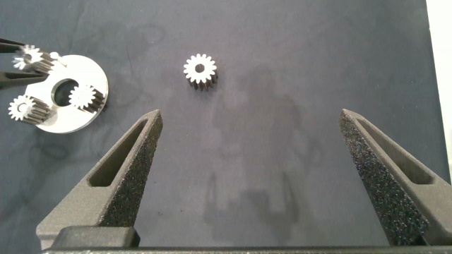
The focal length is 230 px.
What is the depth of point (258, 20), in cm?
40.7
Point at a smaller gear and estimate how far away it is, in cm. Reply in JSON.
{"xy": [87, 98], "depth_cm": 34.7}
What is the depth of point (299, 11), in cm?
40.7
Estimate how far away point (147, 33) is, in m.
0.41
